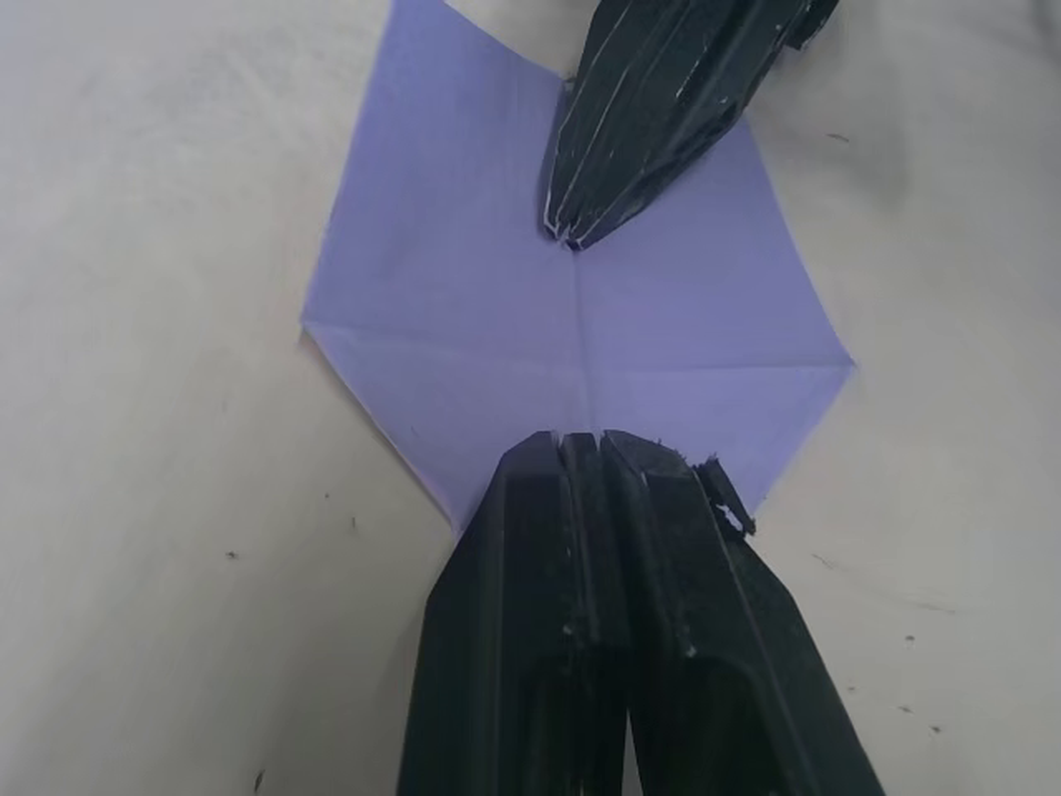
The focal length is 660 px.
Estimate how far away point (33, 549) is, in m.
0.085
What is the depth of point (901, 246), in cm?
13.7
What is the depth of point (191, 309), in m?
0.103
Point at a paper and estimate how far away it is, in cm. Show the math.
Position in the image: (476, 335)
Edges: (333, 215), (819, 415)
Span in the image = √((819 − 333)² + (415 − 215)²) = 526 px
True span ≈ 9.1 cm
Depth = focal length × true span ÷ span in the image = 660 × 9.1 ÷ 526 = 11.4 cm
